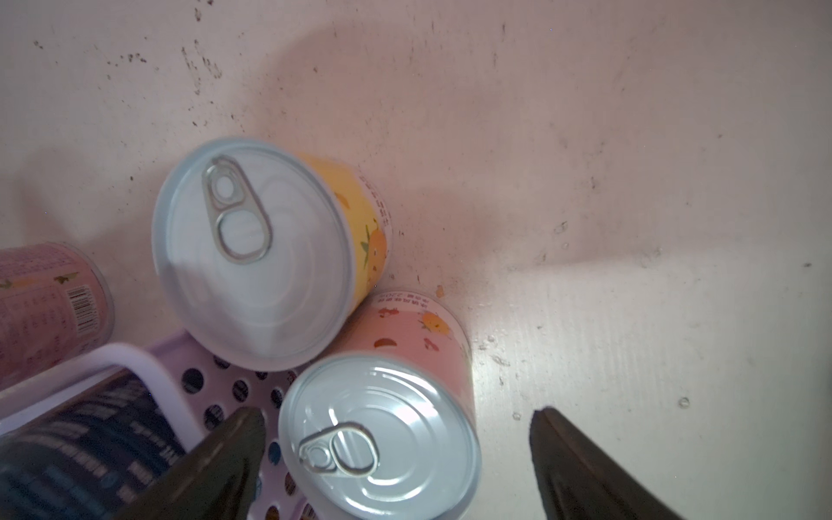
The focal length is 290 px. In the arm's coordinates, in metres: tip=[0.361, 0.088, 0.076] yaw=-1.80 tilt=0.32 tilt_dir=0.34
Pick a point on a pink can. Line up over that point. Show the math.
Pink can: pixel (377, 440)
Where the gripper would land: (407, 409)
Error right in the picture ≈ -0.011 m
Error up in the picture ≈ -0.015 m
Picture right, in the arm's axes = (cos(yaw), sin(yaw)) = (cos(-1.80), sin(-1.80)) = (-0.227, -0.974)
Picture up, in the arm's axes = (-sin(yaw), cos(yaw)) = (0.974, -0.227)
Move = error right * picture right + error up * picture up = -0.011 * (-0.227, -0.974) + (-0.015) * (0.974, -0.227) = (-0.012, 0.014) m
Target = tip + move = (0.361, 0.088) + (-0.012, 0.014) = (0.349, 0.102) m
Distance to move = sqrt((-0.012)^2 + 0.014^2) = 0.018 m
Already lined up (within 0.02 m)? 0.018 < 0.02, so yes
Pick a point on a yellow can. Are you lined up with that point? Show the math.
Yellow can: pixel (251, 251)
Where the gripper would land: (407, 409)
Error right in the picture ≈ -0.056 m
Error up in the picture ≈ 0.050 m
Picture right, in the arm's axes = (cos(yaw), sin(yaw)) = (cos(-1.80), sin(-1.80)) = (-0.227, -0.974)
Picture up, in the arm's axes = (-sin(yaw), cos(yaw)) = (0.974, -0.227)
Move = error right * picture right + error up * picture up = -0.056 * (-0.227, -0.974) + 0.050 * (0.974, -0.227) = (0.061, 0.043) m
Target = tip + move = (0.361, 0.088) + (0.061, 0.043) = (0.422, 0.131) m
Distance to move = sqrt(0.061^2 + 0.043^2) = 0.075 m
Lined up (within 0.02 m)? 0.075 >= 0.02, so no
